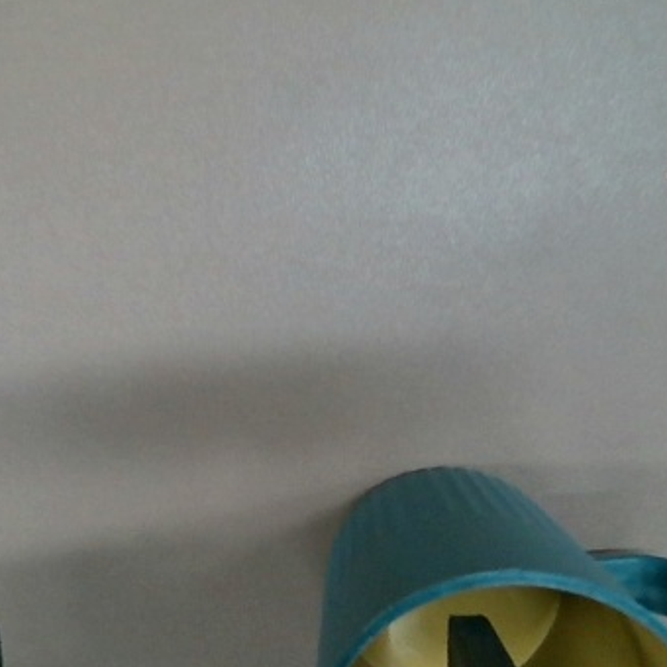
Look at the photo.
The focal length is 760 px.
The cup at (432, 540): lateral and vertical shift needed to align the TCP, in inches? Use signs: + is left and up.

[-1.8, 0.7]

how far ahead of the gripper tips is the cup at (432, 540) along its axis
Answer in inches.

0.4

